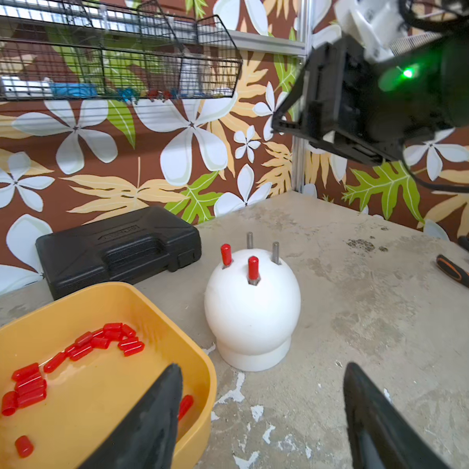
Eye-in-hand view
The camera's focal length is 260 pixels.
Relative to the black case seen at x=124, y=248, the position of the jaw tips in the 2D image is lower.
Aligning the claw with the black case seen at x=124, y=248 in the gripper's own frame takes 9 in left and 5 in down.
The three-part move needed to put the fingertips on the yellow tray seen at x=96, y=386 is 7 in left, 7 in down and 5 in forward.
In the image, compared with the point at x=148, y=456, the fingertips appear higher.
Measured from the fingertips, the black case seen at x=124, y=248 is 16 in away.
